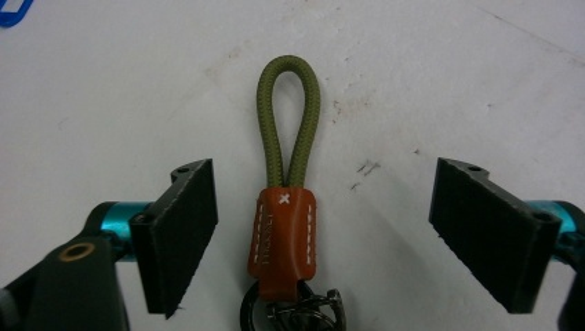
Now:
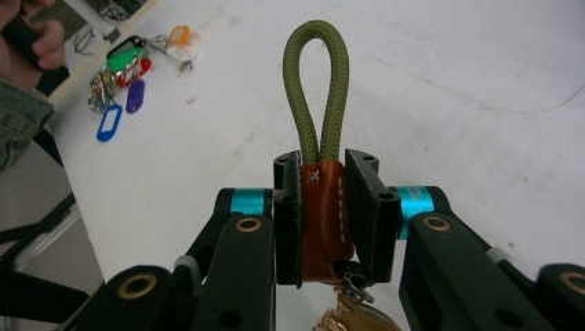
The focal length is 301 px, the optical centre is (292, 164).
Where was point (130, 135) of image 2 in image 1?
[49, 27]
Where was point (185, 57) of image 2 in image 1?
out of view
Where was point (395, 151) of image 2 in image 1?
[446, 102]
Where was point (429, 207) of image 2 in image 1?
on the gripper
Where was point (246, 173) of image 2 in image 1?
[222, 102]
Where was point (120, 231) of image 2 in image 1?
[13, 159]
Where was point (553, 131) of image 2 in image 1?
out of view
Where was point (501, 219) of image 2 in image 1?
out of view
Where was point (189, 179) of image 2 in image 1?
[133, 100]
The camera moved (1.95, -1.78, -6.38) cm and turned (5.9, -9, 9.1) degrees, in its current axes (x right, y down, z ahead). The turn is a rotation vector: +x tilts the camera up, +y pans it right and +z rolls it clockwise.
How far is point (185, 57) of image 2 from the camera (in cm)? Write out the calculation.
Same point in image 1: out of view, so can't triangulate
Depth by eye ≈ 31.8 cm
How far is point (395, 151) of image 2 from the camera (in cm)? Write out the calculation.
Same point in image 1: (446, 102)
Lens distortion: small
Without the rotation = (446, 102) rotated by (-5.9, 9, -9.1) degrees = (496, 100)
Shift in x = 496 − 395 = 101 px
Pixels from centre = 496 − 292 = 204 px
Depth = (focal length × move right − pixels from centre × move ahead) ÷ shift = (301 × 1.95 − 204 × (-6.38)) ÷ 101 = (586.95 − (-1301.52)) ÷ 101 = 1888.47 ÷ 101 = 18.7 cm
